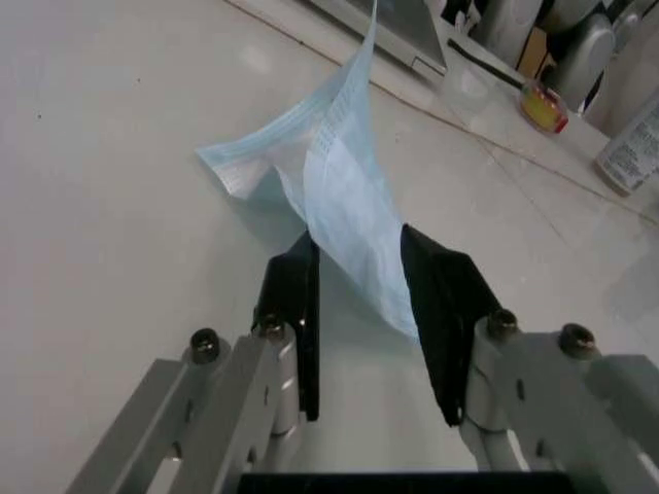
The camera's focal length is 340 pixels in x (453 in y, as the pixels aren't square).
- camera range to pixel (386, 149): 22.8 cm
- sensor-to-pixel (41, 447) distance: 8.3 cm
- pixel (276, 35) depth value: 24.5 cm
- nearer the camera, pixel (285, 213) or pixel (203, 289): pixel (203, 289)
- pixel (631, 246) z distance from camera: 33.1 cm
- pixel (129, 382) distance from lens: 9.8 cm
